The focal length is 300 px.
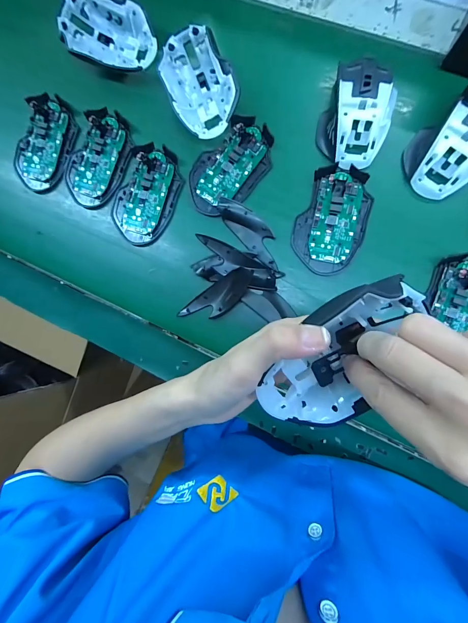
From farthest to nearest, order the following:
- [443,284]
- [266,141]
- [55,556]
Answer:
[266,141] → [443,284] → [55,556]

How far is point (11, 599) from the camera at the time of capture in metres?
0.178

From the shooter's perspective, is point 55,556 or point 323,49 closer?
point 55,556

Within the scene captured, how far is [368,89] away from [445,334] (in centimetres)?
29.1

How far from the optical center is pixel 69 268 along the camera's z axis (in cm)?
40.3

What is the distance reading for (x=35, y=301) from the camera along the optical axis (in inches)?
14.53

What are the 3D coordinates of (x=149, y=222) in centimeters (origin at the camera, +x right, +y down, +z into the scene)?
(-10.1, -10.7, 35.3)

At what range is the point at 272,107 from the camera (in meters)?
0.437

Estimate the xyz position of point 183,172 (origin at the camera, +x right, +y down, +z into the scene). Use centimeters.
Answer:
(-6.1, -16.7, 35.3)

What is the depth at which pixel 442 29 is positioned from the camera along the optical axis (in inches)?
12.46

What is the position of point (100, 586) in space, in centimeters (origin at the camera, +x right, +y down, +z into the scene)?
(-8.2, 16.8, 18.0)

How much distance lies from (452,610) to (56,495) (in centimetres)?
29.1

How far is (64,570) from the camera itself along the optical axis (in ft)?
0.645

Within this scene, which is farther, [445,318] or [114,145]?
[114,145]

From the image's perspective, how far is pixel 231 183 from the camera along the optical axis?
0.338 meters

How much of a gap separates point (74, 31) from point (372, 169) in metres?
0.380

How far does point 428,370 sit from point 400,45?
390mm

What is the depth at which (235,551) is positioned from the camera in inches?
7.90

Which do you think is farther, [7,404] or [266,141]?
[7,404]

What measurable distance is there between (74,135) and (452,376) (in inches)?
17.87

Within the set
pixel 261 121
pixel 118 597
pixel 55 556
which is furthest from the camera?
pixel 261 121

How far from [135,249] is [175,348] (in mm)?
132

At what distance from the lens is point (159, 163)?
1.138ft
